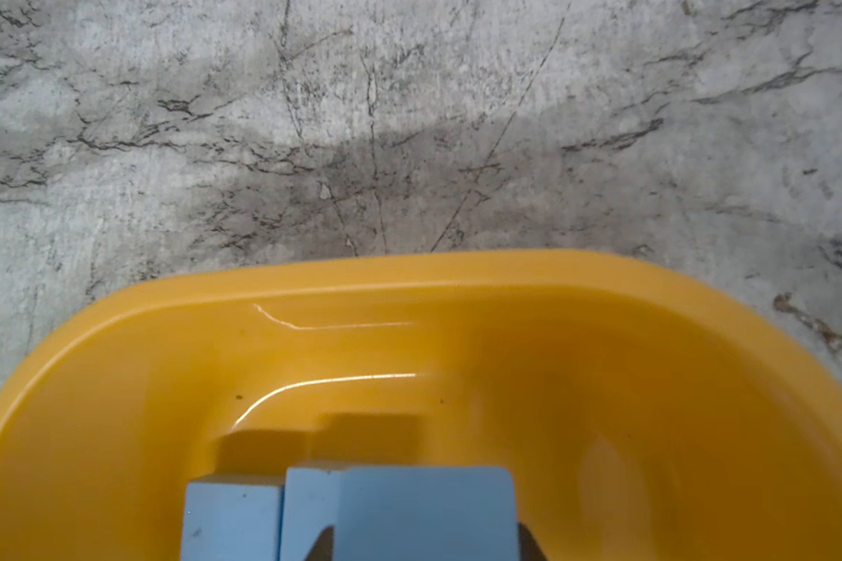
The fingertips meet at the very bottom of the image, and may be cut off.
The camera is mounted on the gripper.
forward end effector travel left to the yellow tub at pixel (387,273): 1.2 cm
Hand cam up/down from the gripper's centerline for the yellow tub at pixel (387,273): up
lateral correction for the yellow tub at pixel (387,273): left by 0.7 cm
